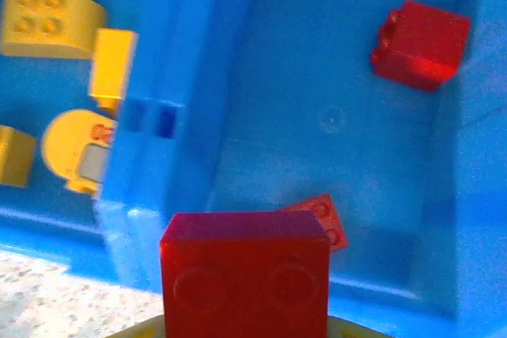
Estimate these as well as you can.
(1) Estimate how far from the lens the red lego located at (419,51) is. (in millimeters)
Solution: The depth of the red lego located at (419,51) is 209 mm.
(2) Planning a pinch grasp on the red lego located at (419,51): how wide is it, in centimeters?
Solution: The physical width of the red lego located at (419,51) comes out to 5 cm.
